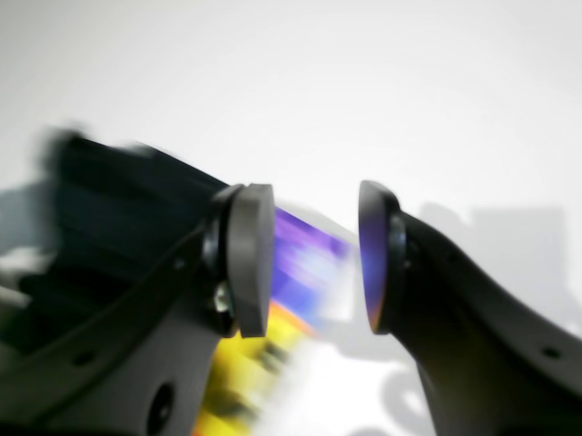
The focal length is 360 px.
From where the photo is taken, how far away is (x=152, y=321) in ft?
0.213

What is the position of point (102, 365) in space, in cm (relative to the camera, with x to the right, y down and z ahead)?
(-2.8, 2.2, 5.5)

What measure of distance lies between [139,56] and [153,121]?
52 millimetres

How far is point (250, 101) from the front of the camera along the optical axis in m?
0.265

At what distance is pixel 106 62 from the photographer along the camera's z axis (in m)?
0.278

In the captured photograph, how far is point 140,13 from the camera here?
28.0 centimetres

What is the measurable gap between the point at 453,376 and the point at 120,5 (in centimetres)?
33.2

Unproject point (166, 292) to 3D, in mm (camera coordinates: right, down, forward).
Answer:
(-25, 15, 73)

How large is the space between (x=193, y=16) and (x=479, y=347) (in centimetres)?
29.9

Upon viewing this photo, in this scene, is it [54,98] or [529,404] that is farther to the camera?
[54,98]

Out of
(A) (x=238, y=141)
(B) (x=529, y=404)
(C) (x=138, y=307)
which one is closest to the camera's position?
(B) (x=529, y=404)

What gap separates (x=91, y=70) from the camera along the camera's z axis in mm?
278

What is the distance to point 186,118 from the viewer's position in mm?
269

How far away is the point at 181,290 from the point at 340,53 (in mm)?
238

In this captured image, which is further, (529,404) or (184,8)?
(184,8)

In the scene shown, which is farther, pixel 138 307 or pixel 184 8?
pixel 184 8

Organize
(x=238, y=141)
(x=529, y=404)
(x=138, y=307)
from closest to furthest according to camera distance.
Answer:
(x=529, y=404)
(x=138, y=307)
(x=238, y=141)

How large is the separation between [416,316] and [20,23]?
348 millimetres

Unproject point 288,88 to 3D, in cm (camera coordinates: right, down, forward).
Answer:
(-0.1, -9.4, 26.2)

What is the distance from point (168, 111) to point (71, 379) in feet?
0.817

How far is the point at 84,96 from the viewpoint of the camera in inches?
10.91

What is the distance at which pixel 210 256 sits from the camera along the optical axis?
8.6cm

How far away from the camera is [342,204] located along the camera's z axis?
0.763ft
